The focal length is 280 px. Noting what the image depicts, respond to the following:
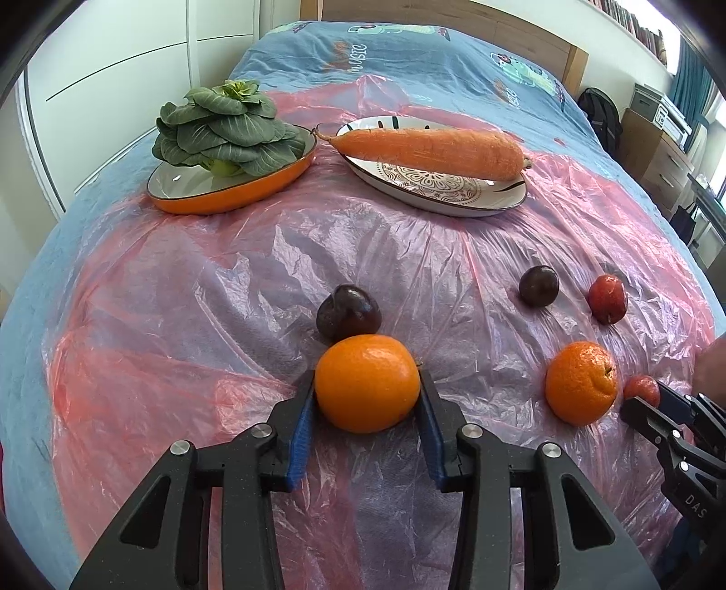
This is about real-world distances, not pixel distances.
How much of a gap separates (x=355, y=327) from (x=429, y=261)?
0.222ft

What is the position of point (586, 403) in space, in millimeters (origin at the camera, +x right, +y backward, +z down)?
(107, -96, 47)

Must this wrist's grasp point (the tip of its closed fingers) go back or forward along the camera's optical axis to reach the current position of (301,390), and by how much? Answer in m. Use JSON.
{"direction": "back", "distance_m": 0.031}

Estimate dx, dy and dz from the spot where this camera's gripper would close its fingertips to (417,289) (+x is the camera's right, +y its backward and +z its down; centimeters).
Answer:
(2.9, -1.7, -4.4)

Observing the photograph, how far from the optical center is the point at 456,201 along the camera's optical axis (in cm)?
22.7

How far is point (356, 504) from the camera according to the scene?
85 mm

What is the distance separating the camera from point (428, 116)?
0.306m

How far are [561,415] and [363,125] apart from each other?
0.314 m

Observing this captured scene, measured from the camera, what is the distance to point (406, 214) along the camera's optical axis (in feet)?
0.599

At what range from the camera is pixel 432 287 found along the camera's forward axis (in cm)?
14.8

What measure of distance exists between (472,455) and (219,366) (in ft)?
0.337

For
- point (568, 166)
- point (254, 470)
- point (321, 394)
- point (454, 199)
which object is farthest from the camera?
point (568, 166)

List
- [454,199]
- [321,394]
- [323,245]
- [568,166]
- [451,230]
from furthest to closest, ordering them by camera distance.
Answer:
[568,166], [454,199], [451,230], [323,245], [321,394]

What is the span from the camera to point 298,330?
125mm

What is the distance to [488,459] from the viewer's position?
6.2cm

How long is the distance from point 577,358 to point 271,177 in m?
0.226

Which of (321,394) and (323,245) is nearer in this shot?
(321,394)

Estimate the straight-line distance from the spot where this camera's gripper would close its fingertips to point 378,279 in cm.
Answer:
5.3

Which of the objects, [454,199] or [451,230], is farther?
[454,199]

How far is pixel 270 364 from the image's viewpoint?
4.43 inches

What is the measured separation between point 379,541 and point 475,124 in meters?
0.422

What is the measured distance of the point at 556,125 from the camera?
0.619 metres

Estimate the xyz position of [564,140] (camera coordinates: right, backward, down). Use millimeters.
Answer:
(525, -491, -435)

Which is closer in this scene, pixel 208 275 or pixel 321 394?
pixel 321 394

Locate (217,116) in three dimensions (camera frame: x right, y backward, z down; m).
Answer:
(-0.116, -0.160, -0.150)

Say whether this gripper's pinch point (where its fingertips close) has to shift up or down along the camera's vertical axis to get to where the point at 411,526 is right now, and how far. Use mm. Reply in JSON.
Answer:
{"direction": "down", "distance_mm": 49}

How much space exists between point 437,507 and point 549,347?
0.352 feet
